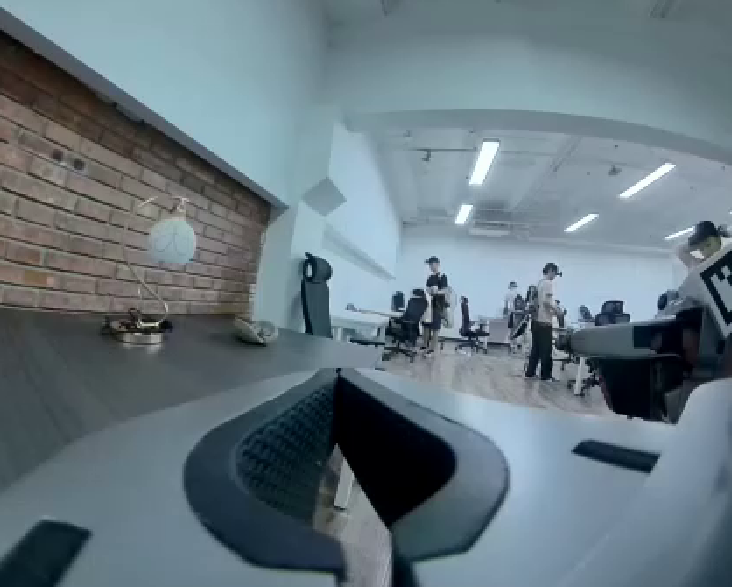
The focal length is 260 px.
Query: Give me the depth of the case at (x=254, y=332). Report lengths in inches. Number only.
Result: 32.3
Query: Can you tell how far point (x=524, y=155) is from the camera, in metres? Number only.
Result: 3.309
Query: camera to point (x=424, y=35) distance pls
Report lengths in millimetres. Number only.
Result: 1404
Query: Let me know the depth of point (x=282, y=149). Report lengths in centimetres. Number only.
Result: 129.6
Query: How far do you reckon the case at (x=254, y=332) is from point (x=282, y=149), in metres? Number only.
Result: 1.063
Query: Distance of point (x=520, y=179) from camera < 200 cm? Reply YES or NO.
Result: NO.
